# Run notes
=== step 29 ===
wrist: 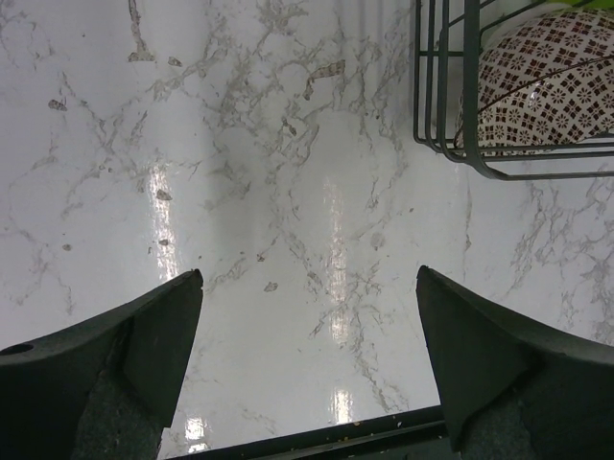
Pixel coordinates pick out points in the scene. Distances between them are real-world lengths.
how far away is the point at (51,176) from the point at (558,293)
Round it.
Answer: 43 cm
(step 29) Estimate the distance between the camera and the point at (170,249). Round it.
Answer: 27 cm
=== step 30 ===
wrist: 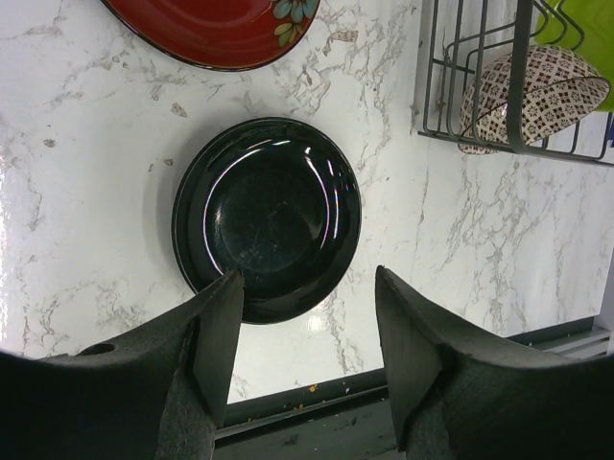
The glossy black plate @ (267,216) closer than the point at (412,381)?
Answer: Nope
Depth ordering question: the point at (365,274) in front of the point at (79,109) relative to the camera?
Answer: Nope
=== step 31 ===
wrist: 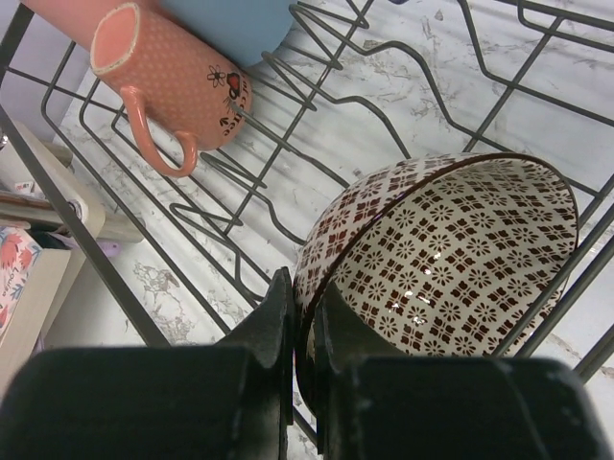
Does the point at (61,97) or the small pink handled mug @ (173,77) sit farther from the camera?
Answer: The point at (61,97)
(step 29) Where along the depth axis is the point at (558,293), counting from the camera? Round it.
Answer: 36 cm
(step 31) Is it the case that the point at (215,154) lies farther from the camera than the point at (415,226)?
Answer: Yep
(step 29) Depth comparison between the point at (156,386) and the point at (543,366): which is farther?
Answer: The point at (156,386)
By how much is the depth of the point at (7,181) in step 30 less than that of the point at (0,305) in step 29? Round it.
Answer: 6 cm
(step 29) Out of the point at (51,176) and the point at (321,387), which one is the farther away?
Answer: The point at (321,387)
